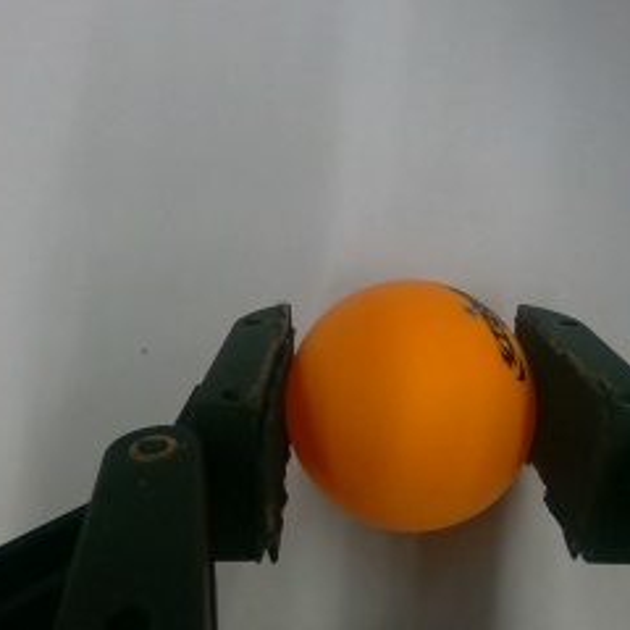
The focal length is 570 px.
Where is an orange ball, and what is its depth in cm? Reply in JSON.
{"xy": [410, 400], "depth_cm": 6.9}
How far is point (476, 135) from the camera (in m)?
0.133
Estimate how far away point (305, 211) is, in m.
0.134
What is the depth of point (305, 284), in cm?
13.0
